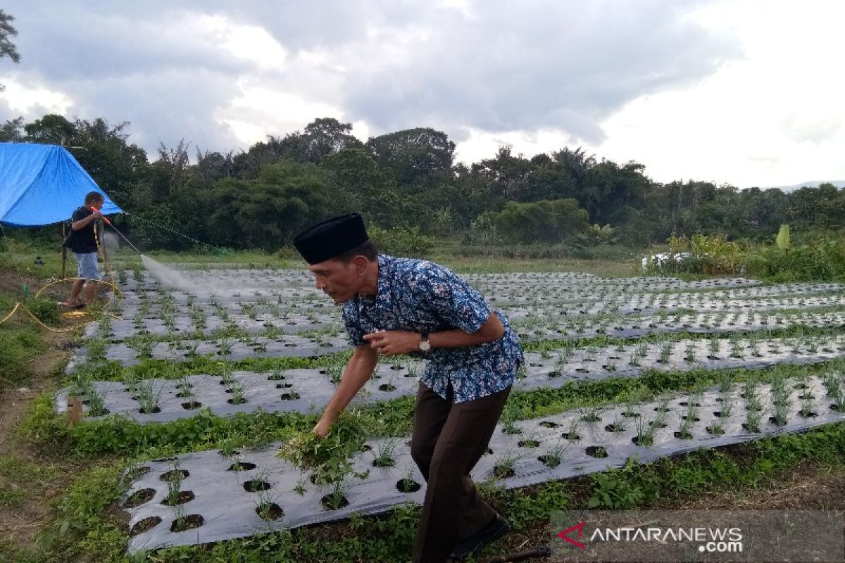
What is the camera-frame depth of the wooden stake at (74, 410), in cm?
379.9
